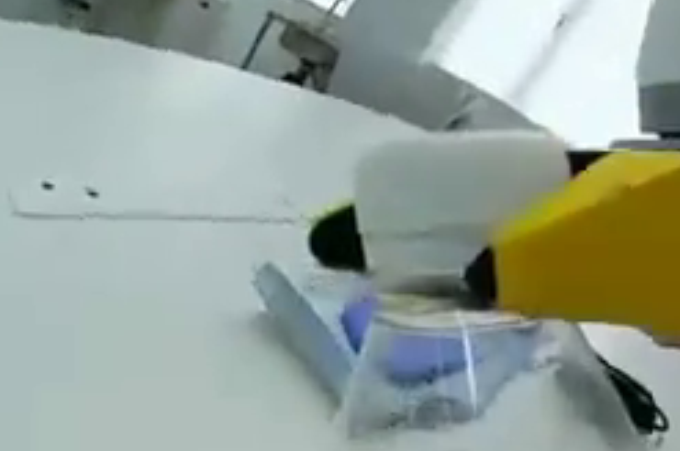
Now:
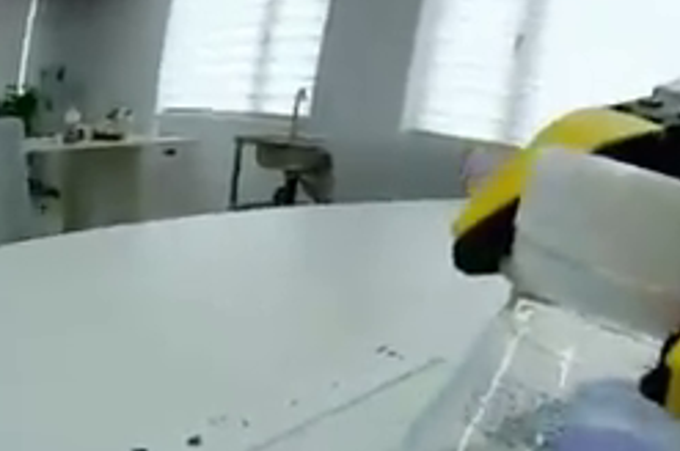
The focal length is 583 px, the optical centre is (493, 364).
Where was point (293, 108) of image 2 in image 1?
[331, 4]
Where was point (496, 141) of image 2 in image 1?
[502, 100]
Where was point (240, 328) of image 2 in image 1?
[177, 142]
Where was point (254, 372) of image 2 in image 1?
[169, 172]
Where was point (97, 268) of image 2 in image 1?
[87, 63]
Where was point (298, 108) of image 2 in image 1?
[336, 6]
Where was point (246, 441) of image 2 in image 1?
[132, 208]
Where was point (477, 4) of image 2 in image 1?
out of view
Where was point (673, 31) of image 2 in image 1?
out of view
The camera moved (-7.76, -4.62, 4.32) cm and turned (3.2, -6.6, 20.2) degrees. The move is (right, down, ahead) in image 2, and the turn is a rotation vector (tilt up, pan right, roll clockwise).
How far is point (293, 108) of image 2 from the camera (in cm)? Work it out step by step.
In image 1: (331, 4)
Lens distortion: too large to triangulate
Depth ≈ 300.3 cm
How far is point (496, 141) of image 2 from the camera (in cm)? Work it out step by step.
In image 1: (502, 100)
Lens distortion: too large to triangulate
Depth ≈ 259.8 cm
